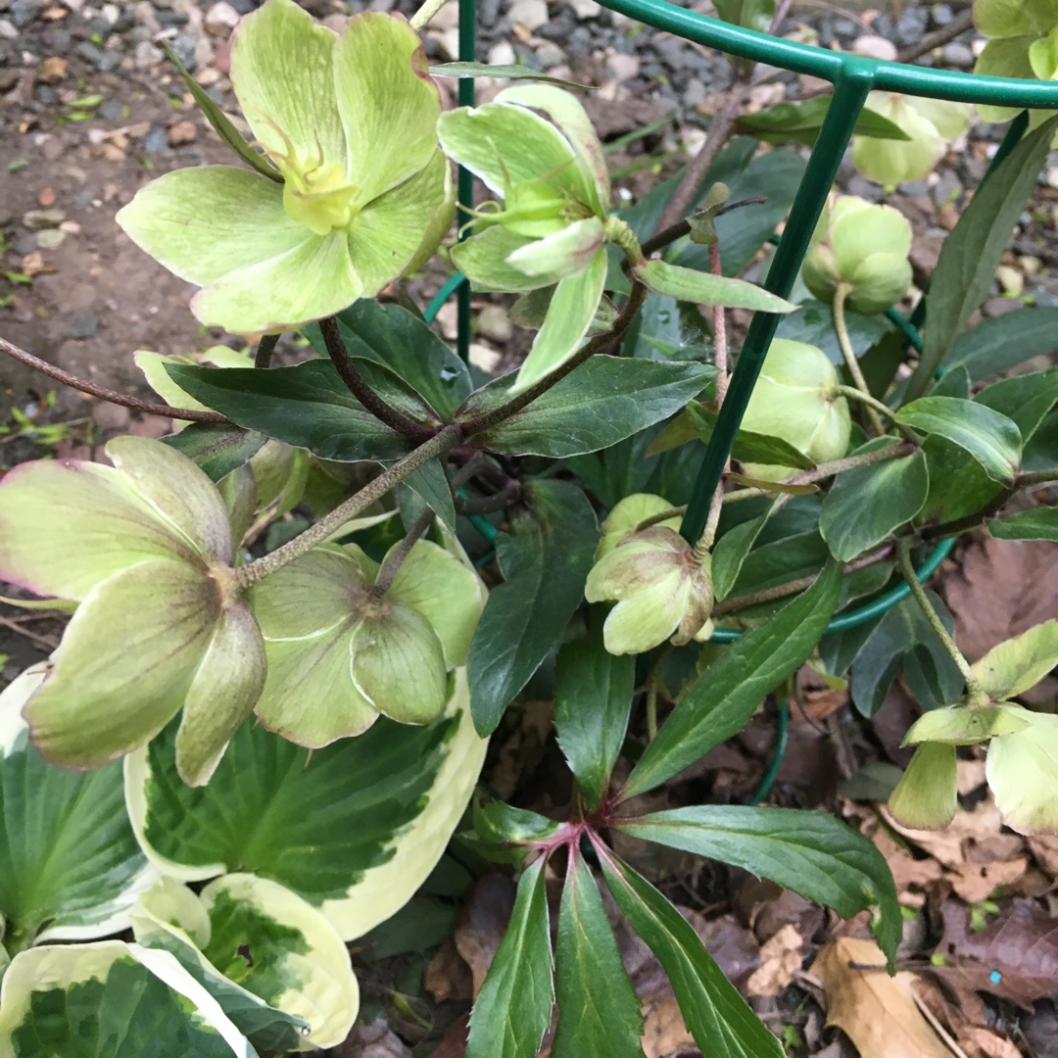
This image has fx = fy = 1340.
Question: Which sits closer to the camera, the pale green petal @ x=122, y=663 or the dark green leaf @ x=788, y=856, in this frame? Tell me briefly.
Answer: It looks like the pale green petal is nearer.

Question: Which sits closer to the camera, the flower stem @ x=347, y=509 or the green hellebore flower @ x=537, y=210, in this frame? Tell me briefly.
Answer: It looks like the green hellebore flower is nearer.

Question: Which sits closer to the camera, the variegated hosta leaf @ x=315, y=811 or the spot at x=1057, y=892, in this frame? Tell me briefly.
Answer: It looks like the variegated hosta leaf @ x=315, y=811 is nearer.

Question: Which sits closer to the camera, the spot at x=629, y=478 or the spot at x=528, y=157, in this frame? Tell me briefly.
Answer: It looks like the spot at x=528, y=157 is nearer.

